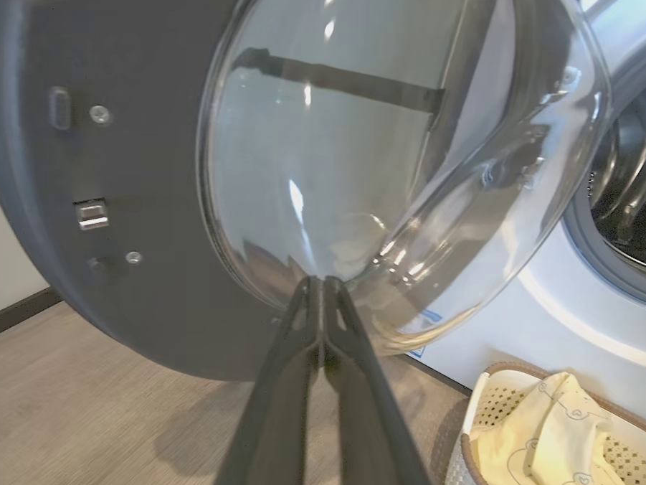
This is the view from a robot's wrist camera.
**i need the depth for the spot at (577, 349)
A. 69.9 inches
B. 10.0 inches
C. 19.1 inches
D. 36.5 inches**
C

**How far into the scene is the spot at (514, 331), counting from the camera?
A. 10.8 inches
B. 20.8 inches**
B

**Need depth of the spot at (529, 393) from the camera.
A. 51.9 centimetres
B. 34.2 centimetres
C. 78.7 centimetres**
A

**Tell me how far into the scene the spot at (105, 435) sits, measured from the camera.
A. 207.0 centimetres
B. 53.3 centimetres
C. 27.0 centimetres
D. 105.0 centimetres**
B

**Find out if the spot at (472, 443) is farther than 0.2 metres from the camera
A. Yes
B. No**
A

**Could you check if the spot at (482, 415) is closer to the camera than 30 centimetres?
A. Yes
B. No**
B

